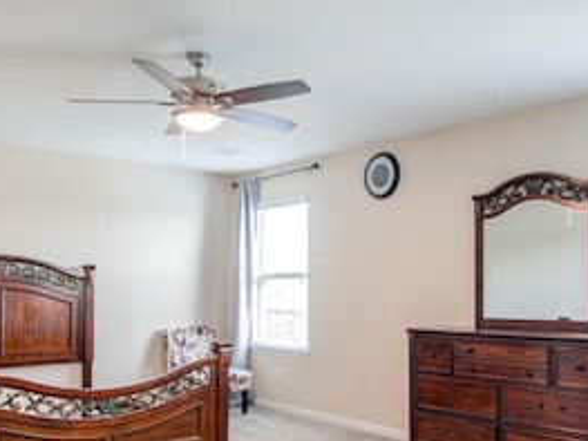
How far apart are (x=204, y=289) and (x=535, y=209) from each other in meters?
3.76

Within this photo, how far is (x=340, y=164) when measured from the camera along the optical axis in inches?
240

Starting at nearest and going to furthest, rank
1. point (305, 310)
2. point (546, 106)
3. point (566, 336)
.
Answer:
point (566, 336) → point (546, 106) → point (305, 310)

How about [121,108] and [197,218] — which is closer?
[121,108]

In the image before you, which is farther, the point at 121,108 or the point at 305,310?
the point at 305,310

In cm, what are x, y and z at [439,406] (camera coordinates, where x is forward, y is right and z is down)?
(446, 103, 131)

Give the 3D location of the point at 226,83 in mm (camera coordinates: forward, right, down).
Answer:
(4143, -409, -829)

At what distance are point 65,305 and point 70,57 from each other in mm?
2937

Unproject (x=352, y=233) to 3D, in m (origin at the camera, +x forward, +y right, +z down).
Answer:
(5.94, 0.54, 0.14)

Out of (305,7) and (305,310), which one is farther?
(305,310)

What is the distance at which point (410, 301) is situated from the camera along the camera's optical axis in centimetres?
540

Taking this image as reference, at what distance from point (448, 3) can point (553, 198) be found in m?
2.00

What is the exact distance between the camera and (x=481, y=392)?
13.8 ft

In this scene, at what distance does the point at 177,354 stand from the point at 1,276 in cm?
180

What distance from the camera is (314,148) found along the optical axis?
5.95 meters

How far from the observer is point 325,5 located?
3.04 m

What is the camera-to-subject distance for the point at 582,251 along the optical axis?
14.0ft

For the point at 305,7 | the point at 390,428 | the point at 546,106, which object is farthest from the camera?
the point at 390,428

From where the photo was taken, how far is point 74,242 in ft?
20.3

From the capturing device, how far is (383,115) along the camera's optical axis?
4.83m

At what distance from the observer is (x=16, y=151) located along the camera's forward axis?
5.94 metres

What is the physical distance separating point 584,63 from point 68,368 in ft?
15.9

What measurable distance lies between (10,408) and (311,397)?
3228mm
